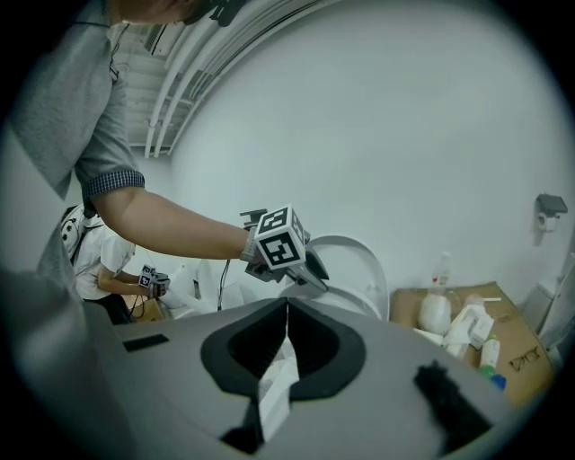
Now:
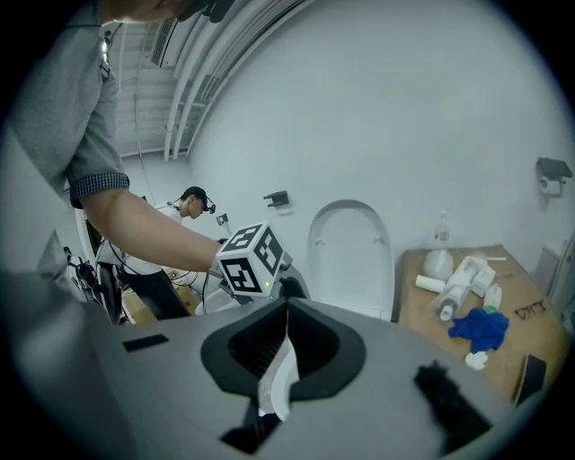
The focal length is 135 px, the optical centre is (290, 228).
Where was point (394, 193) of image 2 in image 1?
[392, 225]
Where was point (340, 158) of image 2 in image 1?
[332, 178]
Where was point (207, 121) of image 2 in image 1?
[194, 120]
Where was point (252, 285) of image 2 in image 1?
moved
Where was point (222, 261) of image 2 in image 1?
moved
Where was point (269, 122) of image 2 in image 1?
[257, 128]
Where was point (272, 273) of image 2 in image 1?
moved
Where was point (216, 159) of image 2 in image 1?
[196, 162]
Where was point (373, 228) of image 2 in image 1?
[368, 273]
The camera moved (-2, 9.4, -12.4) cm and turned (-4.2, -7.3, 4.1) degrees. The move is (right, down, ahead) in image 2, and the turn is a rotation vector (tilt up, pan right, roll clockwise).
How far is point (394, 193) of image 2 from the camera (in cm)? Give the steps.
Match in image 1: (392, 225)
Lens distortion: too large to triangulate
Depth by eye ~ 56.9 cm
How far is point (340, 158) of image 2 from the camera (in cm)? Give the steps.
Match in image 1: (332, 178)
Lens distortion: too large to triangulate
Depth by eye ~ 68.4 cm
